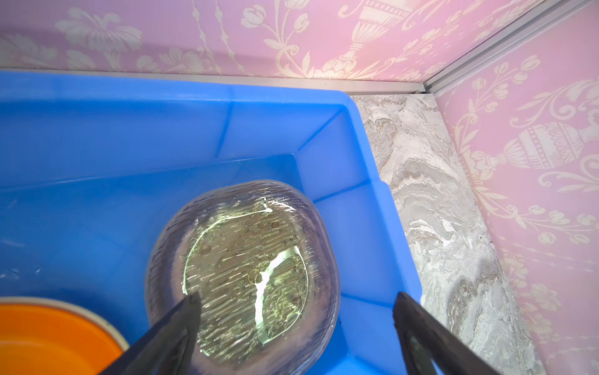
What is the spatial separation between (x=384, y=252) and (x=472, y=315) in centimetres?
32.5

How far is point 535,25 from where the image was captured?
1.191ft

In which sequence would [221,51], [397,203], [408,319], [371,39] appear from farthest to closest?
[397,203] > [371,39] > [221,51] > [408,319]

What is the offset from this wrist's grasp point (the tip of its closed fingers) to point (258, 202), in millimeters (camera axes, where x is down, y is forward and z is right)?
(-36, 90, -34)

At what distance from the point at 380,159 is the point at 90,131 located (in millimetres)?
329

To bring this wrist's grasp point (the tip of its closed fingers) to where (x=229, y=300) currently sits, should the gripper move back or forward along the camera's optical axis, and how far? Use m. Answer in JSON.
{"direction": "forward", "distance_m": 0.078}

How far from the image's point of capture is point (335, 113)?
18.3cm

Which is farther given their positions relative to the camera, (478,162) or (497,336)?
(478,162)

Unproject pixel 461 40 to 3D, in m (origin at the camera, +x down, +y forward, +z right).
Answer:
(-0.245, 0.380, 0.299)

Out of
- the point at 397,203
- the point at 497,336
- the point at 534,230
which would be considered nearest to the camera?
the point at 397,203

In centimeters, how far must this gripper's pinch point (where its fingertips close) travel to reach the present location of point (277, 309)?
10.9

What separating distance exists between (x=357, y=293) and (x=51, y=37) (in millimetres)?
317

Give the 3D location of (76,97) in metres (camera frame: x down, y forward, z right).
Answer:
(-0.036, 0.092, -0.097)

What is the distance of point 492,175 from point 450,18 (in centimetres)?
33.7

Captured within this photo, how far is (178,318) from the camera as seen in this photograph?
0.08m

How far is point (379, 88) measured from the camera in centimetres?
40.5

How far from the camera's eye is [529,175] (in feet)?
1.38

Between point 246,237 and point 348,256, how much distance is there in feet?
0.32

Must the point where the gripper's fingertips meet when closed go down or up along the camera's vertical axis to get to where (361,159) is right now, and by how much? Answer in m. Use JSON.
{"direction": "up", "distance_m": 0.069}

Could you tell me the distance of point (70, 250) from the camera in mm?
145

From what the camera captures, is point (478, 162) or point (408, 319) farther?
point (478, 162)

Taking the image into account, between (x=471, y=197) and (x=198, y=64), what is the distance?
21.33 inches

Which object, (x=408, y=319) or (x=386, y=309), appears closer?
(x=408, y=319)

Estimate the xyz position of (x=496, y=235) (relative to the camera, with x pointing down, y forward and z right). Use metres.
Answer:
(0.110, 0.481, 0.459)

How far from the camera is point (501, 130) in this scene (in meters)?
0.44

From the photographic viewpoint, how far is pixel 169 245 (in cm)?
15.1

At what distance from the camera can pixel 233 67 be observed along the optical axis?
25.2cm
